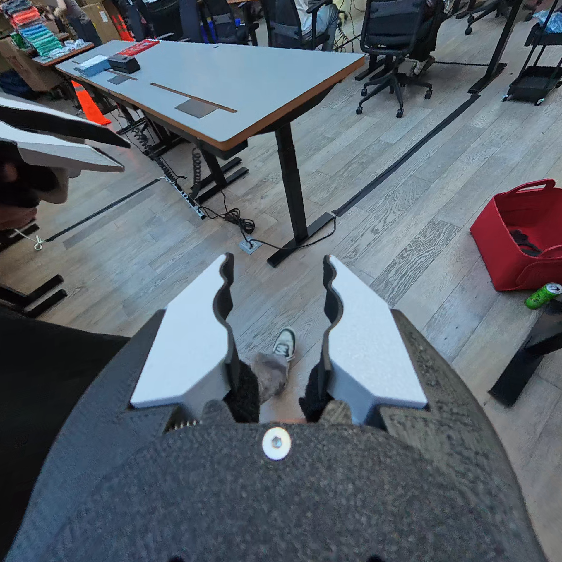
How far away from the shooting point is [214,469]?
0.150ft

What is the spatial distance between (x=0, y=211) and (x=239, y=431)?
0.312 meters

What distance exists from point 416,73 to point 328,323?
2838mm

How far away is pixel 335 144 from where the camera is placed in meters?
2.158

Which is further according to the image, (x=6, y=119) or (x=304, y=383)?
(x=304, y=383)

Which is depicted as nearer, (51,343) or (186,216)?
(51,343)

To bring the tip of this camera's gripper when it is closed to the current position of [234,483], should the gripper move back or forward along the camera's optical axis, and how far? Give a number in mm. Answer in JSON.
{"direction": "back", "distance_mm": 108}

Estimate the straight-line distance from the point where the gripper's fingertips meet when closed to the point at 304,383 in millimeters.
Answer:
1097

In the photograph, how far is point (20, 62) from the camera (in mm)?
4576

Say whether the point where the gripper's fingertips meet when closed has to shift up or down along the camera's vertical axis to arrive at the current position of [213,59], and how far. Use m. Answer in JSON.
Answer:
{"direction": "up", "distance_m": 1.300}

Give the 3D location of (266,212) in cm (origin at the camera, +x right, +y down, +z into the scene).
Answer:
(-11.6, -54.0, 184.6)

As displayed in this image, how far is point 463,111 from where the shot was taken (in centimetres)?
204.0

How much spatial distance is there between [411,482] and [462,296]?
1456mm

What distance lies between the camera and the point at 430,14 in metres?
1.774

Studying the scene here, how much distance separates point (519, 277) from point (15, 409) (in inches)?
60.04

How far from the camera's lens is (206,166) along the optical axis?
2.398 metres

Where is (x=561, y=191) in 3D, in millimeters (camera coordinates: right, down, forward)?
(1325, -422, 1115)

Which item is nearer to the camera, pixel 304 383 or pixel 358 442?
pixel 358 442

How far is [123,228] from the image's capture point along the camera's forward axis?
2104 mm

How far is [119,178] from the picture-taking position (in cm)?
264.2

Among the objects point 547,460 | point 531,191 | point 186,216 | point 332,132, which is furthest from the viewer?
point 332,132

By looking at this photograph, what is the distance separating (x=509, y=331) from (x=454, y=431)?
1.430 m

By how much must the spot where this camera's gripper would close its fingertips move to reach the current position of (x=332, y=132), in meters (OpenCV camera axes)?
(0.499, -1.415, 2.122)

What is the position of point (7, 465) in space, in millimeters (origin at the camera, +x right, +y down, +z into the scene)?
(-163, 110, 140)

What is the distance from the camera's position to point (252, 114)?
0.880 m

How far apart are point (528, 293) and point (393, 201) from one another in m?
0.895

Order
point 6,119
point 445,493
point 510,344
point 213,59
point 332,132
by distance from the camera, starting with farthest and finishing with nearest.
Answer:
point 332,132 → point 213,59 → point 510,344 → point 6,119 → point 445,493
